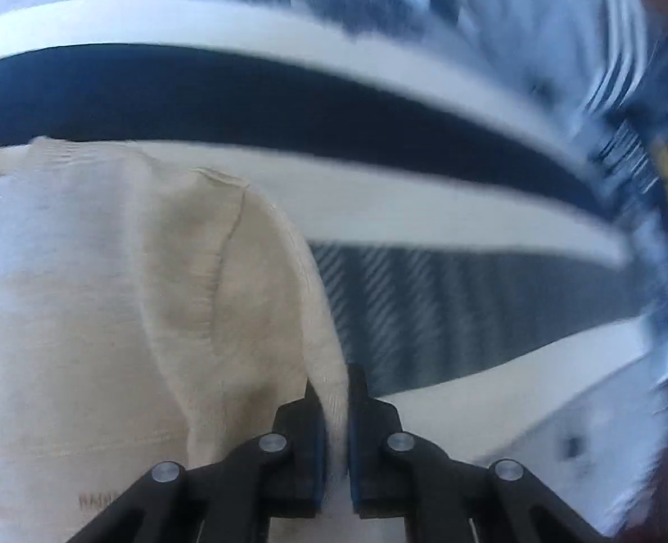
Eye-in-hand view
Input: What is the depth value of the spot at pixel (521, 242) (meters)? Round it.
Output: 0.31 meters.
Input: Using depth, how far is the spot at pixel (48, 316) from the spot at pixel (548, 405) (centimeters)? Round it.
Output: 37 centimeters.
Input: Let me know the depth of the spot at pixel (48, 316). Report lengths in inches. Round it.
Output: 4 inches.
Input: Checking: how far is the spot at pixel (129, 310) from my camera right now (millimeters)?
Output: 129 millimeters.
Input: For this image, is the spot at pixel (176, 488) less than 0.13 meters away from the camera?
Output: Yes.
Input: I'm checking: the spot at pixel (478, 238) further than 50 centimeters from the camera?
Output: No.
